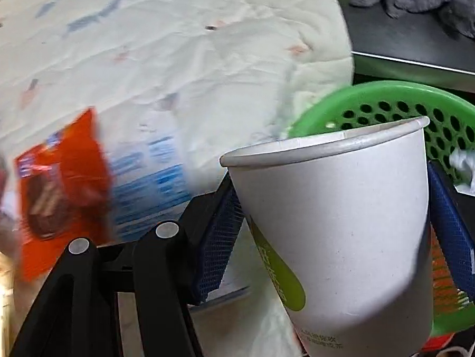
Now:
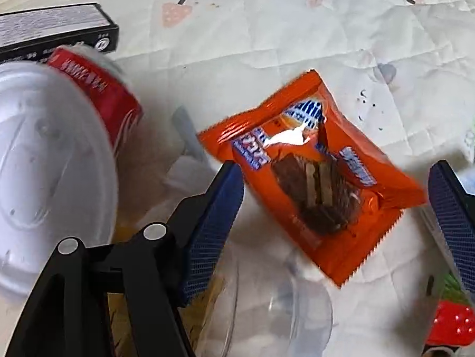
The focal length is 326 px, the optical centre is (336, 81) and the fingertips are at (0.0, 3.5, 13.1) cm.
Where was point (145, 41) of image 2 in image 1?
[13, 122]
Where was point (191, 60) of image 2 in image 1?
[35, 130]
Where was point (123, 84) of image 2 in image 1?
out of view
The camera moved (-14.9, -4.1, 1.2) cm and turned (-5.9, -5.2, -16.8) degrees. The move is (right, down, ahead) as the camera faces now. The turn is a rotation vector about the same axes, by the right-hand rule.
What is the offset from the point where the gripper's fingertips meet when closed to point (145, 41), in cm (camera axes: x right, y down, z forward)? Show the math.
Same point in image 1: (13, 122)
Lens distortion: too large to triangulate
Estimated depth: about 20.4 cm
Right of the camera: about -13.7 cm
Down from the camera: about -2.9 cm
From the fingertips = (right, down, depth) - fingertips = (-13.7, -2.9, 20.4) - (0.0, 3.5, 13.1) = (-13.7, -6.4, 7.3) cm
Between the fingers? no
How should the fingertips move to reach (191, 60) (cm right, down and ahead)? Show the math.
Same point in image 1: (35, 130)
Lens distortion: too large to triangulate
Estimated depth: about 20.7 cm
Right of the camera: about -10.0 cm
Down from the camera: about -1.5 cm
From the fingertips = (right, down, depth) - fingertips = (-10.0, -1.5, 20.7) - (0.0, 3.5, 13.1) = (-10.0, -5.0, 7.6) cm
Between the fingers? no
